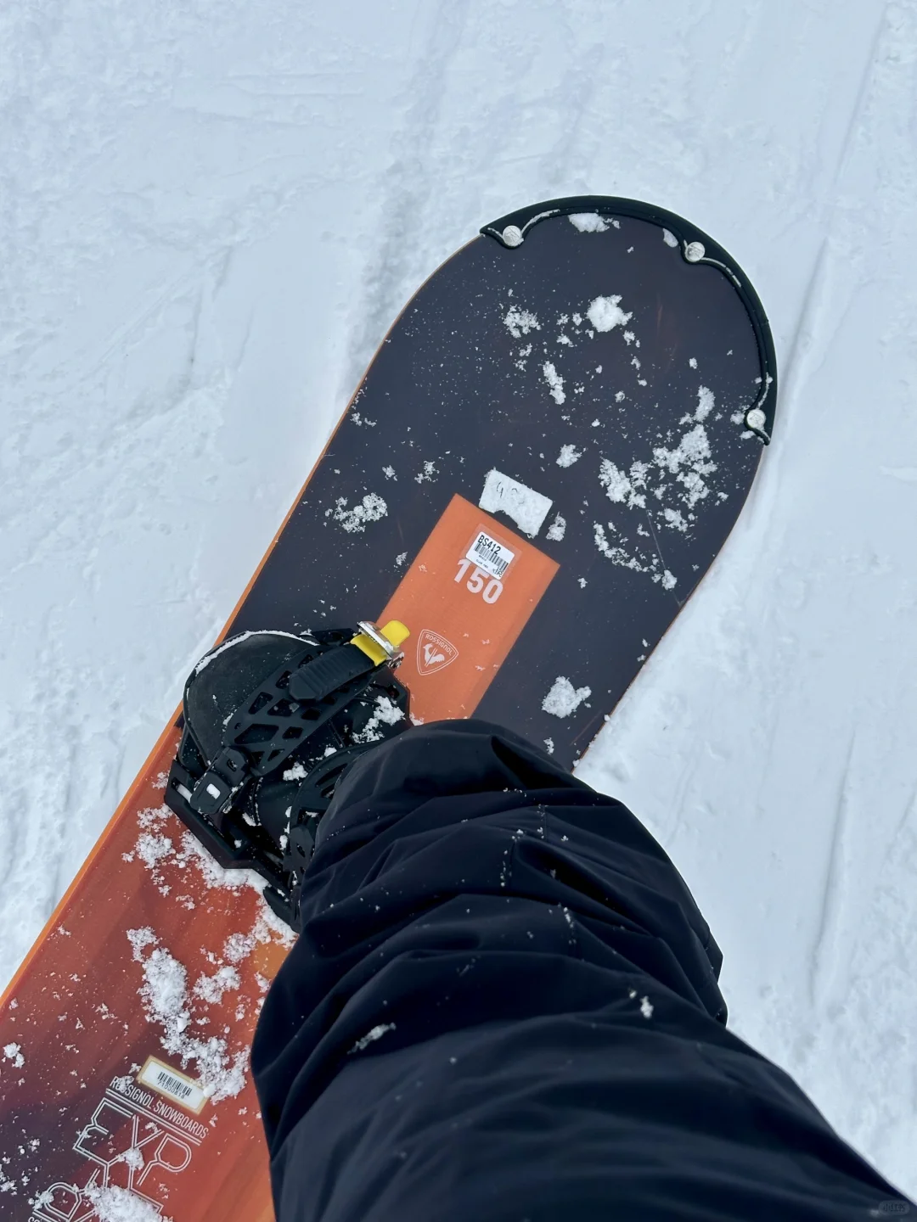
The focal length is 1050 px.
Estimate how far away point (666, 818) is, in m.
0.775
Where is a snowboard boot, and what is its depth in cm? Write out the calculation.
Pixel: (280, 742)
Opposite edges: (216, 860), (361, 622)
Span in pixels = sqrt((361 - 216)^2 + (860 - 622)^2) = 279 px
Actual span: about 18.5 cm
Depth = focal length * actual span / span in pixels = 1050 * 18.5 / 279 = 69.6 cm
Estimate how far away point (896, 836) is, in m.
0.774
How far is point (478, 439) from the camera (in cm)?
74.9
